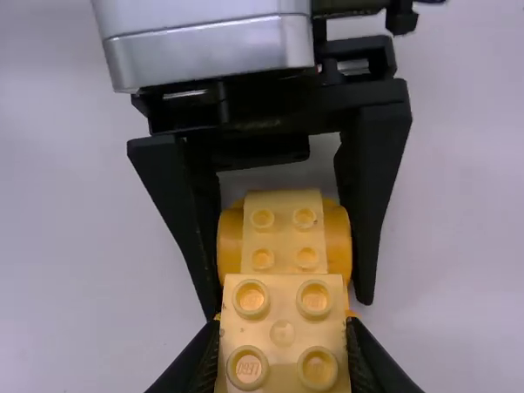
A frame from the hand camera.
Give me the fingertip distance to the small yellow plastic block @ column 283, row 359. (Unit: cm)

Looks like 1.5 cm.

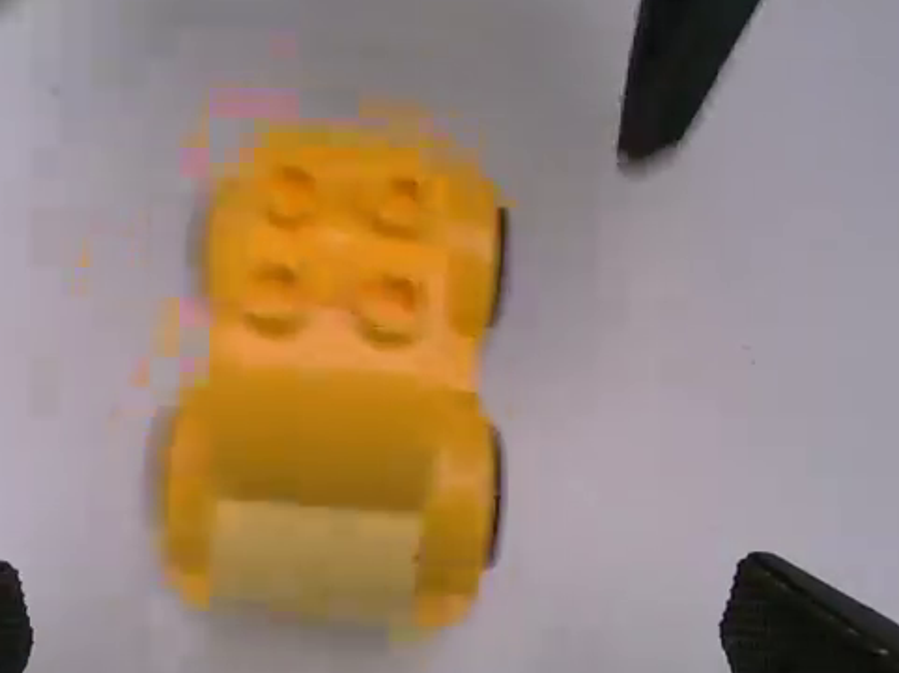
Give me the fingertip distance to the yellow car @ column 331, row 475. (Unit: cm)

Looks like 1.8 cm.

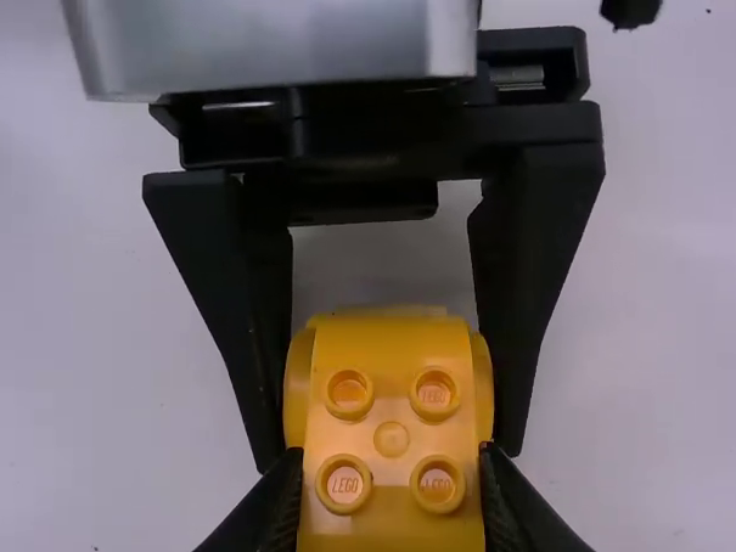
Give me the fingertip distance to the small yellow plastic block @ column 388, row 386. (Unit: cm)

Looks like 1.8 cm.

